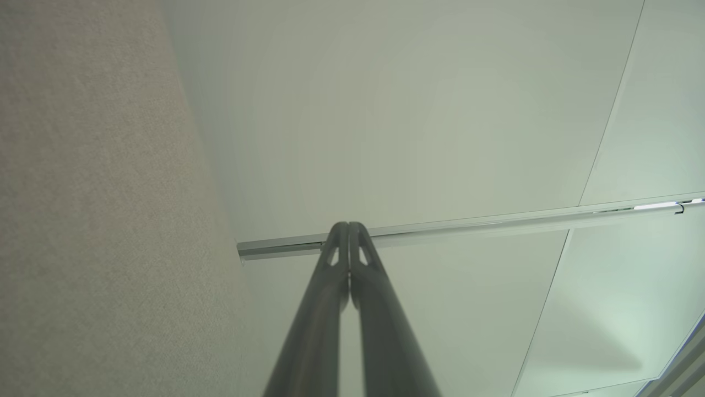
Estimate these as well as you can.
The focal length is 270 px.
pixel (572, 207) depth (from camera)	31.8 inches
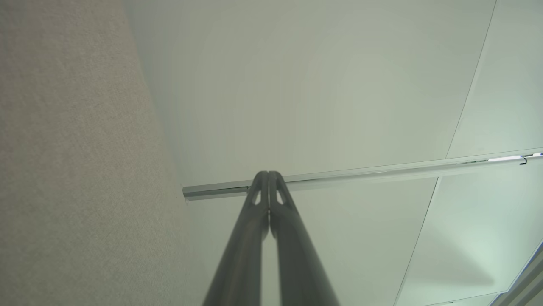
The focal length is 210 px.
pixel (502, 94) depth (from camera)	28.5 inches
